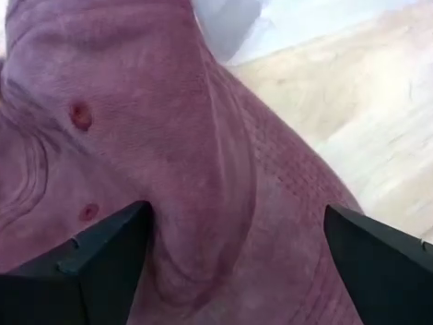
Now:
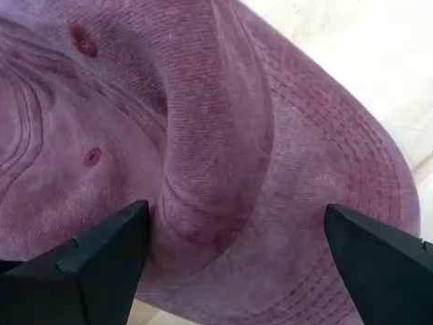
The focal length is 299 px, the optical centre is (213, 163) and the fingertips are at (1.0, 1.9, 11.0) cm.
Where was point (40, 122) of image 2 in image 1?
[46, 173]
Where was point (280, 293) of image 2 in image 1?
out of view
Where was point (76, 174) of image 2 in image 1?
[69, 226]
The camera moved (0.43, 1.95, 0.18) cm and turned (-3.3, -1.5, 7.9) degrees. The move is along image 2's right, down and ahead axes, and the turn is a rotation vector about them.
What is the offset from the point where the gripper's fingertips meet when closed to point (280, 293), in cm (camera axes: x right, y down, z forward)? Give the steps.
Match in image 1: out of view, so can't triangulate
Depth ≈ 12.1 cm
Right of the camera = (x - centre x) · depth / focal length = (280 - 213) · 12.1 / 299 = 2.7 cm
Down from the camera = (y - centre y) · depth / focal length = (293 - 163) · 12.1 / 299 = 5.3 cm
Offset = (right, down, depth) - fingertips = (2.7, 5.3, 12.1) - (1.0, 1.9, 11.0) = (1.7, 3.4, 1.1) cm
Is that point where the fingertips would close? no
